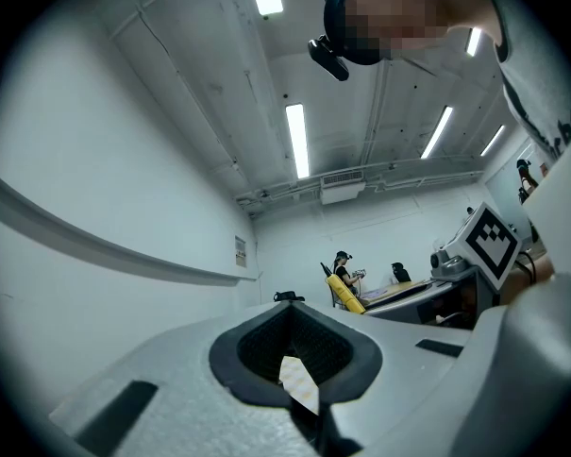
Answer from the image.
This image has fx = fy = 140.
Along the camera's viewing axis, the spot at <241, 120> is 1743 mm out.
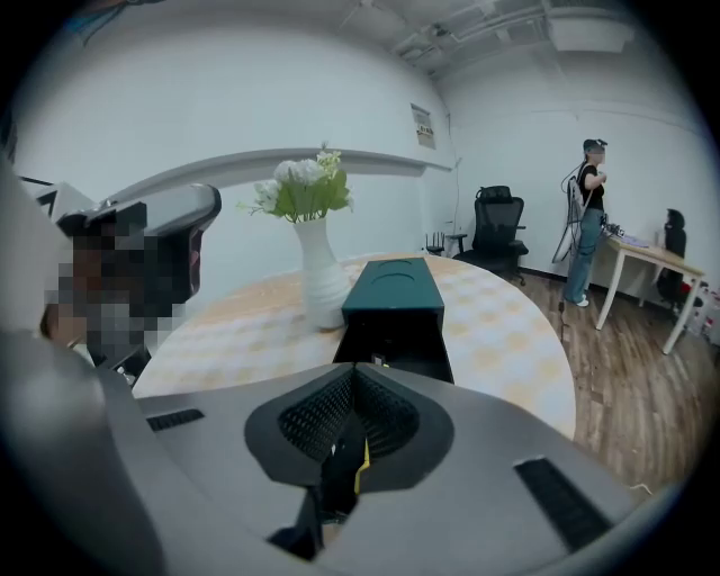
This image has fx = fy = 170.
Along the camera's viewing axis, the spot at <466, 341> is 223 mm out.
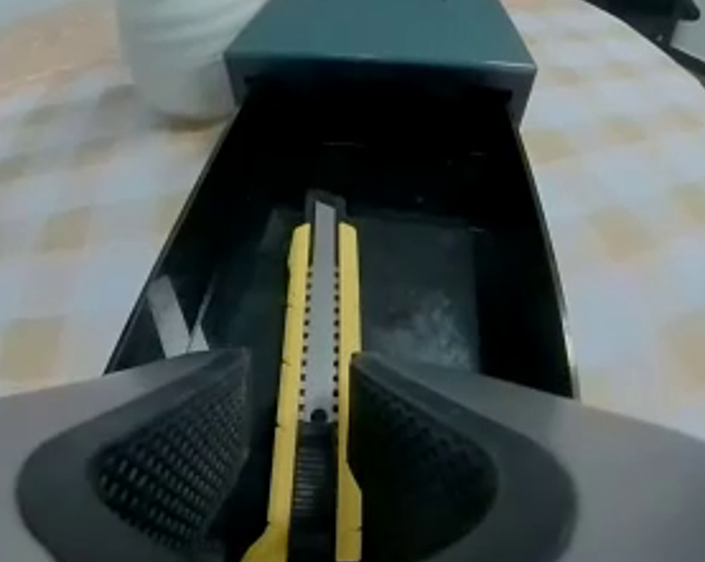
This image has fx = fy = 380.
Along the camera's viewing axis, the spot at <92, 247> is 170 mm out.
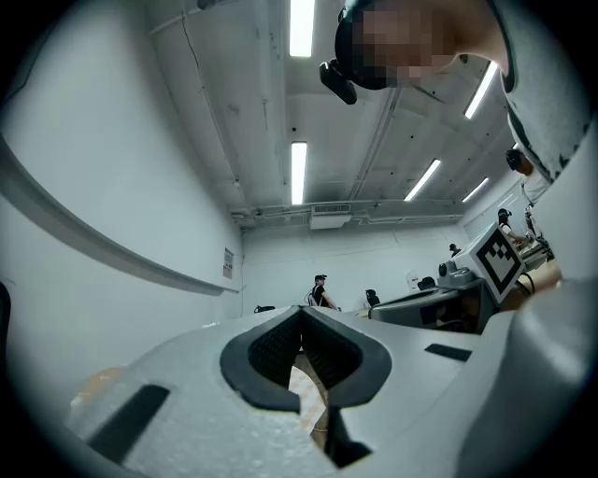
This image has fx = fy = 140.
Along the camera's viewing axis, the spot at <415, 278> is 2909 mm out.
